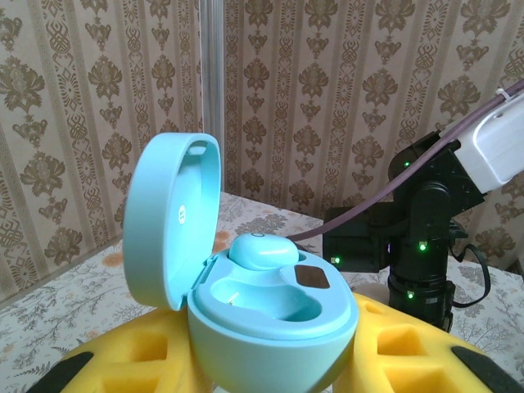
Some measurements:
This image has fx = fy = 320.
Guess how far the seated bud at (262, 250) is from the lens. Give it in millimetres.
90 millimetres
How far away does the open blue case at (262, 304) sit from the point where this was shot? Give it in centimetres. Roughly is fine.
8 centimetres
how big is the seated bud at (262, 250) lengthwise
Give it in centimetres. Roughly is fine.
2 centimetres
